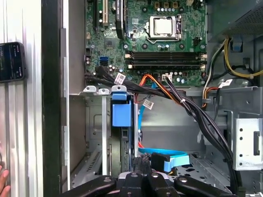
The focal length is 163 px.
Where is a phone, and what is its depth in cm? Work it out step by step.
Position in the image: (12, 61)
Edge pixels: (13, 42), (13, 80)
Size in pixels = 80 - 42 = 38 px
Real size ≈ 7.9 cm
Distance from the camera = focal length * real size / size in pixels = 163 * 7.9 / 38 = 33.9 cm
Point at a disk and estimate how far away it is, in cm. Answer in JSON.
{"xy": [122, 111], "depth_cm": 19.0}
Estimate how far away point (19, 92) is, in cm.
34.4
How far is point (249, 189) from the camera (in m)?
0.205
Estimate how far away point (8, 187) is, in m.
0.346
